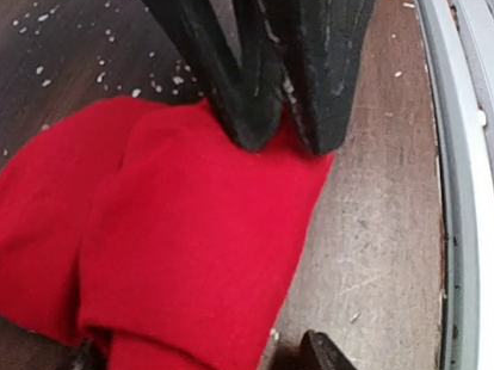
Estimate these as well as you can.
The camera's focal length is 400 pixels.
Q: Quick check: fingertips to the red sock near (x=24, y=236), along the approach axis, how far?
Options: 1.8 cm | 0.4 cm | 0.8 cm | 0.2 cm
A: 1.8 cm
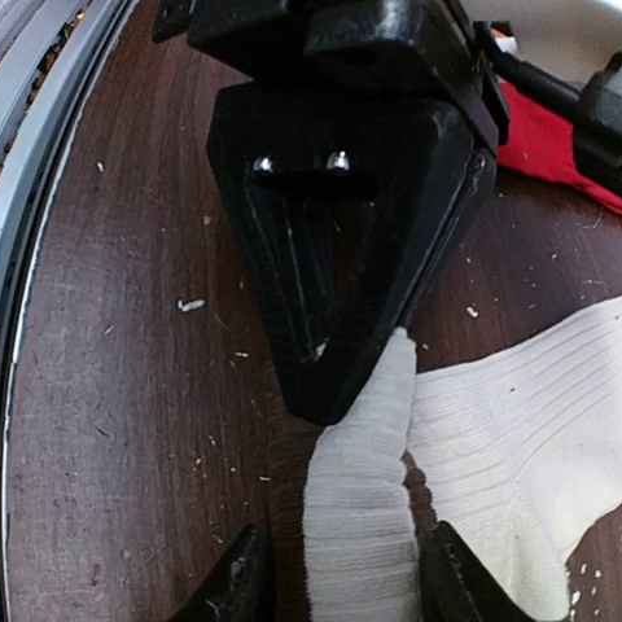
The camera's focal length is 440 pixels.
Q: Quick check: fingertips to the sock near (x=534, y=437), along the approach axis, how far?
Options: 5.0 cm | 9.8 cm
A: 5.0 cm
